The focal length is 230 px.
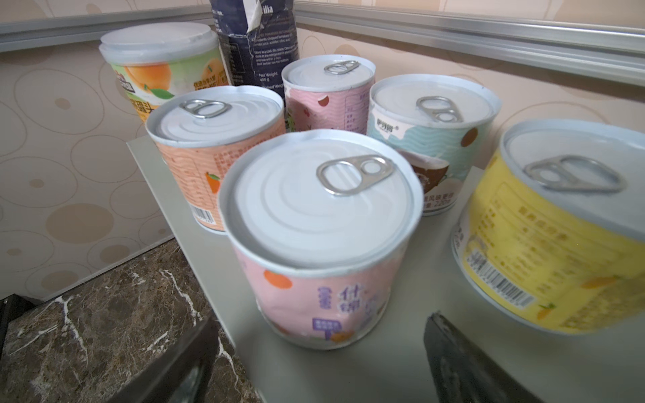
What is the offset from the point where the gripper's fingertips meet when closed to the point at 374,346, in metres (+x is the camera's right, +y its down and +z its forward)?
(0.024, 0.011, 0.006)

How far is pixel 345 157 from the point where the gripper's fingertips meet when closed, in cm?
6.9

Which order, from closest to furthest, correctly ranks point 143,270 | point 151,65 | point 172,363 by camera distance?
point 172,363 → point 151,65 → point 143,270

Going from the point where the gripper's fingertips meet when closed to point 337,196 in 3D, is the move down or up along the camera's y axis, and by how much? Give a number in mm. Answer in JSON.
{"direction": "up", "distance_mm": 51}

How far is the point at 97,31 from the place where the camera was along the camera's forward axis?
36.6cm

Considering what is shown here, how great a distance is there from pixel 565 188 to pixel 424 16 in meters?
0.27

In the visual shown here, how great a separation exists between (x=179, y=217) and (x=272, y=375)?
117mm

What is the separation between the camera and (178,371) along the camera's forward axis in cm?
7.0

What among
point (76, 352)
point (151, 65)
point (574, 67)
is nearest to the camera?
point (151, 65)

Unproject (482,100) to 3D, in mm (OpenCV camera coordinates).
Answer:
(94, -54, 132)

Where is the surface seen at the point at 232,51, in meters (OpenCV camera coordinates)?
(-0.078, -0.119, 0.195)

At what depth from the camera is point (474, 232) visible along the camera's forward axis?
114mm

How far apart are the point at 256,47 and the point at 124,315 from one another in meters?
0.56

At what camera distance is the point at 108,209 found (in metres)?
0.52

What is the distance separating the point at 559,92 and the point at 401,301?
0.27 m

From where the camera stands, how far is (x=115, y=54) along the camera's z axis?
14.1cm

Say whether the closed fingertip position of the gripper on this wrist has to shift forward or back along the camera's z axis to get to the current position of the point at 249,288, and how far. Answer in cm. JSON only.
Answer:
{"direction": "forward", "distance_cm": 2.7}

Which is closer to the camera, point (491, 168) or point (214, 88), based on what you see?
point (491, 168)

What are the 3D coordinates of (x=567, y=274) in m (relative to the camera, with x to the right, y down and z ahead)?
(0.090, 0.026, 0.083)

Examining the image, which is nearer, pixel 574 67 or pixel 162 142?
pixel 162 142

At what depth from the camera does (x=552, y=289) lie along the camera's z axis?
8.9cm

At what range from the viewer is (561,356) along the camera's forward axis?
0.10 meters

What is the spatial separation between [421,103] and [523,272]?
9.6 centimetres

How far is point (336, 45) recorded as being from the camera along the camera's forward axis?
44.0cm

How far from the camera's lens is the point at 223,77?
0.587ft

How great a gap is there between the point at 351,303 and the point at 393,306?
4.9 centimetres
